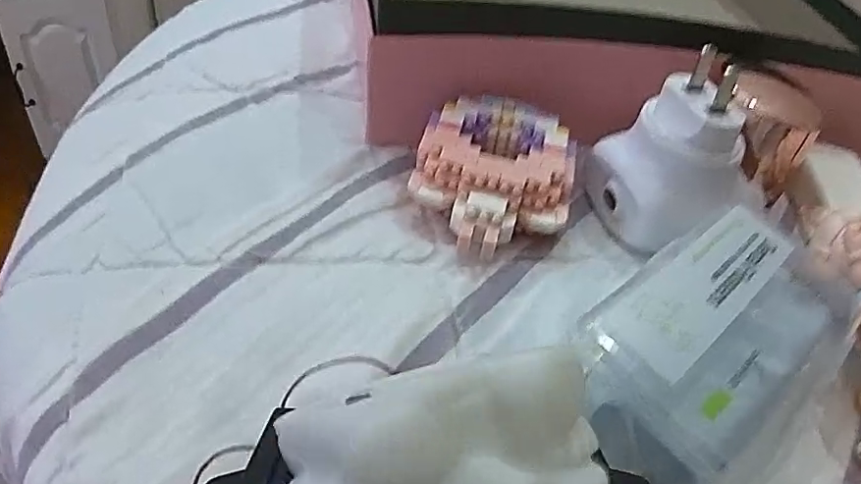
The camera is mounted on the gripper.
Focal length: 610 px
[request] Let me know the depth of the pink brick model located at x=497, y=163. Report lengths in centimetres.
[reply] Approx. 18.8 cm.
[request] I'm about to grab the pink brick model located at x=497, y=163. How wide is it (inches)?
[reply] Approx. 2.0 in.
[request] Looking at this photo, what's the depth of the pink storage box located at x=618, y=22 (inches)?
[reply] Approx. 7.8 in.
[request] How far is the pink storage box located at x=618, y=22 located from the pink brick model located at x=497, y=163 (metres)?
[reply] Approx. 0.074 m.
